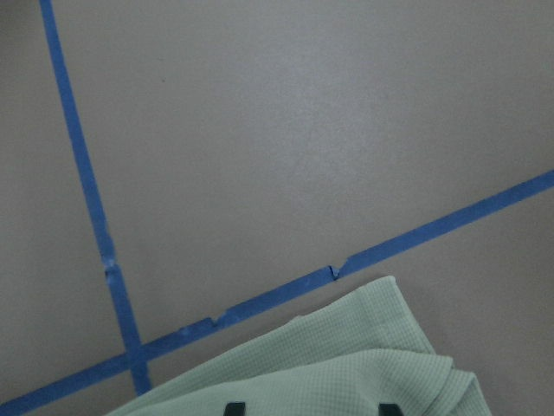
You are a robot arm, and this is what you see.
> What depth would a depth sensor at the camera report for pixel column 47, row 18? [inches]
Estimated at 13.6 inches.
> Measure pixel column 47, row 18 to pixel column 82, row 35, straight line. [inches]
~1.7 inches
> Of pixel column 165, row 204 and pixel column 82, row 35, which is a longer way from the camera?
Pixel column 82, row 35, it's more distant.
> Check if pixel column 491, row 141 is closer to camera than pixel column 408, row 286. Write 1 for yes and 0 for no.
0
